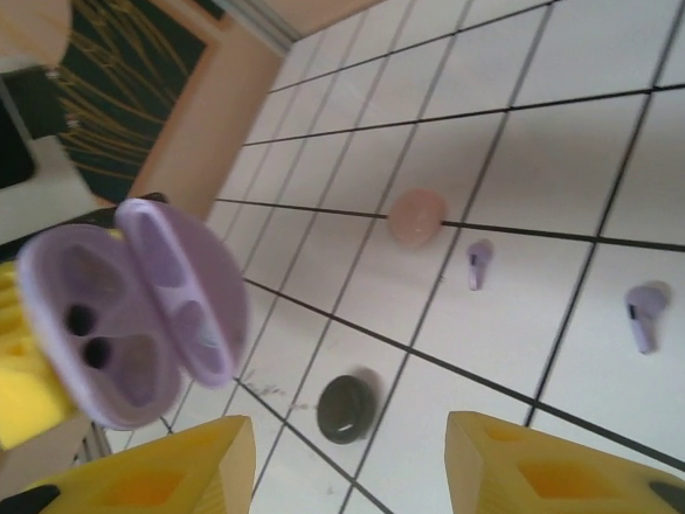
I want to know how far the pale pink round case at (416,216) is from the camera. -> I'd estimate 36.0 centimetres.
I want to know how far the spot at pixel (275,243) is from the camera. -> I'd estimate 54.3 centimetres.
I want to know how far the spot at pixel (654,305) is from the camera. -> I'd estimate 22.6 centimetres.
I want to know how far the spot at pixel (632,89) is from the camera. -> I'd estimate 28.9 centimetres.
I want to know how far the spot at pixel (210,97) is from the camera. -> I'd estimate 78.9 centimetres.
